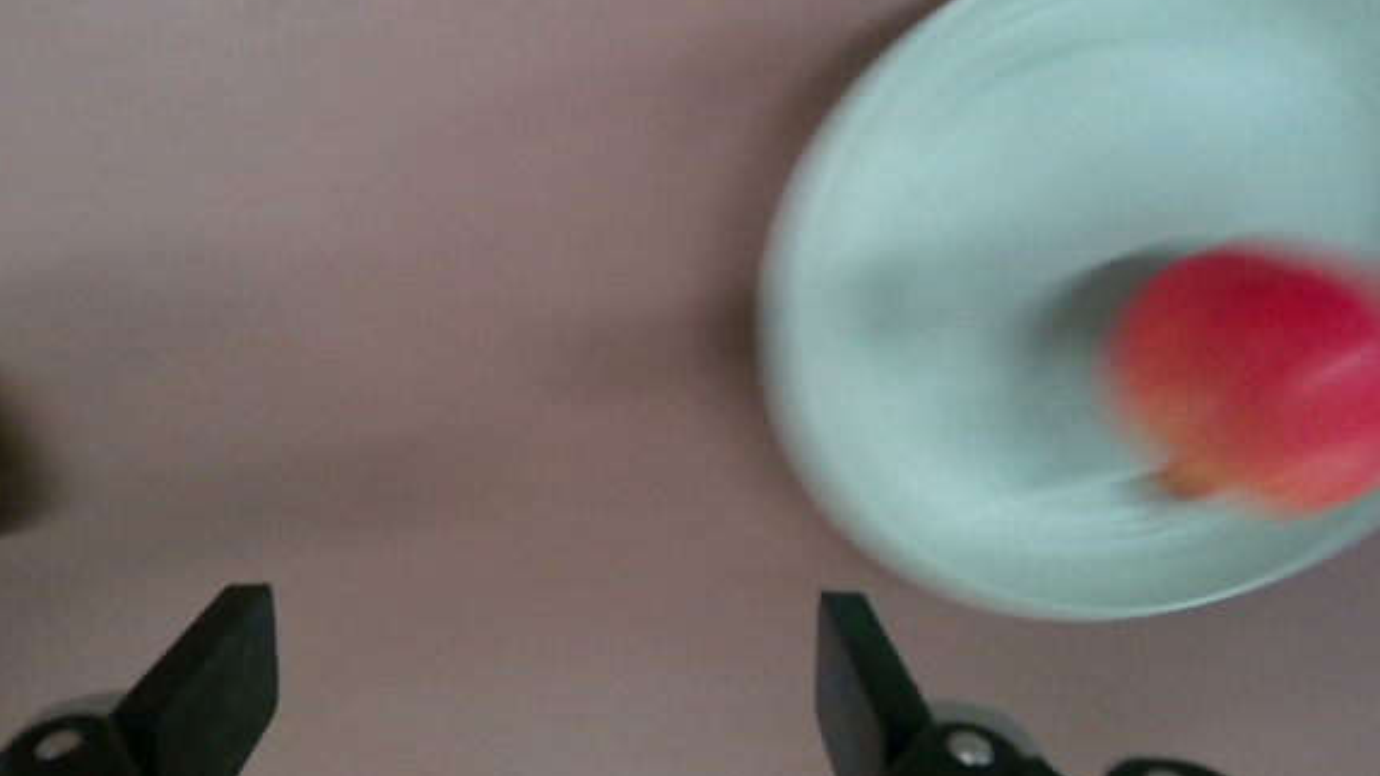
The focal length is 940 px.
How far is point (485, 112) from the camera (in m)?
0.31
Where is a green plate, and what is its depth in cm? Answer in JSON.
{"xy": [969, 247], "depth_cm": 30.1}
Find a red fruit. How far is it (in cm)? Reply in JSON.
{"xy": [1248, 379], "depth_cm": 26.0}
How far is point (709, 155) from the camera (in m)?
0.31
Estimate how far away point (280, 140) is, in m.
0.31
